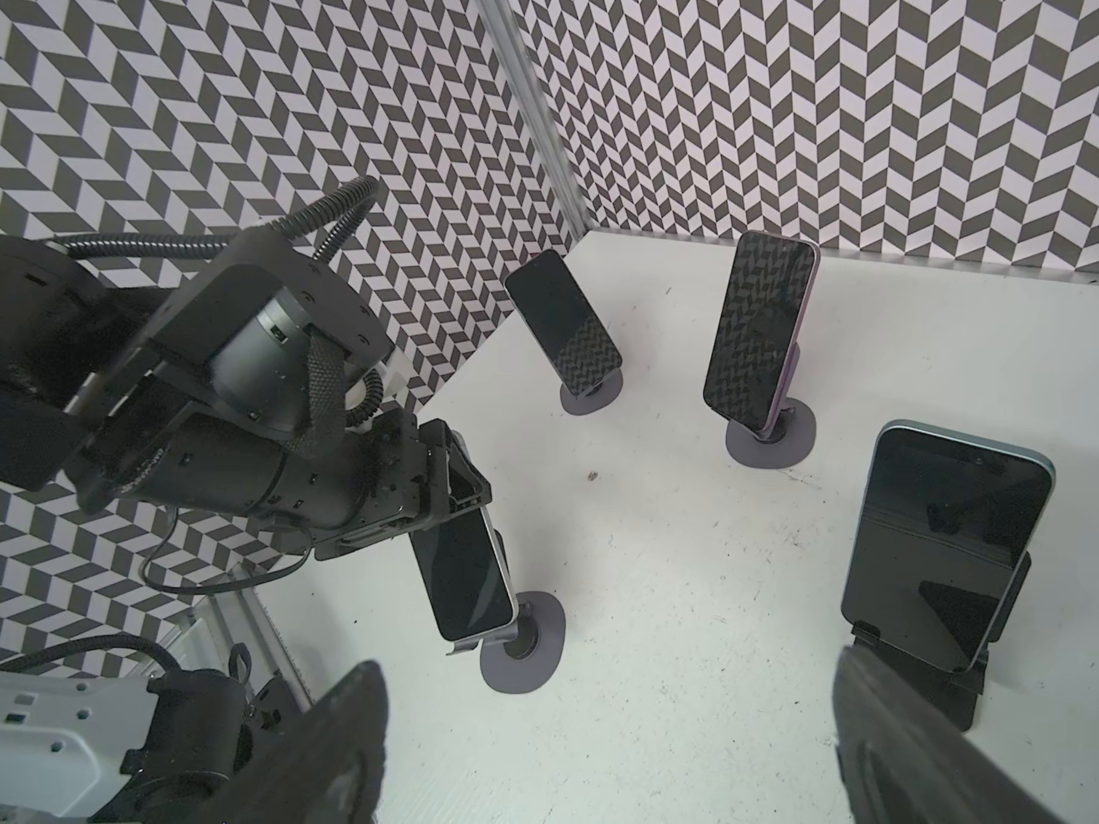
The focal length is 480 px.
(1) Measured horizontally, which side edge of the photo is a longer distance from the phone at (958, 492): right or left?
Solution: left
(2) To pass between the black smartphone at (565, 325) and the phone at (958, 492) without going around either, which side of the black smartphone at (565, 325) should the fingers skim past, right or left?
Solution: right
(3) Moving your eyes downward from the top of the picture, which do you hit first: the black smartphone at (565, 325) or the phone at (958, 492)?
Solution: the black smartphone
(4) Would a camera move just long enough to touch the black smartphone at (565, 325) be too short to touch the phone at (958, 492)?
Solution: no
